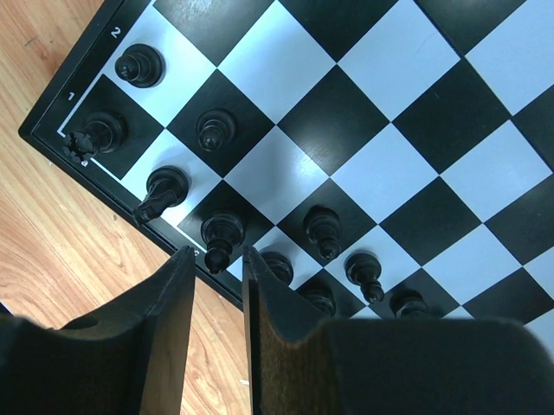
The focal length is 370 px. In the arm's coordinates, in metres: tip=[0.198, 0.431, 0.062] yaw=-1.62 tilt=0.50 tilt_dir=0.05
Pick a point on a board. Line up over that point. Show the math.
Board: at (413, 107)
Spot straight below the gripper: (219, 246)
Error right in the picture ≈ 0.074 m
Error up in the picture ≈ 0.056 m
Picture right, in the arm's axes = (cos(yaw), sin(yaw)) = (cos(-1.62), sin(-1.62)) = (-0.049, -0.999)
Picture up, in the arm's axes = (-sin(yaw), cos(yaw)) = (0.999, -0.049)
Move = error right × picture right + error up × picture up = 0.074 × (-0.049, -0.999) + 0.056 × (0.999, -0.049) = (0.052, -0.077) m
Goal = tip + move = (0.198, 0.431) + (0.052, -0.077) = (0.250, 0.354) m
Length of the move = √(0.052² + (-0.077)²) = 0.093 m
Already lined up (within 0.02 m)? 0.093 ≥ 0.02, so no
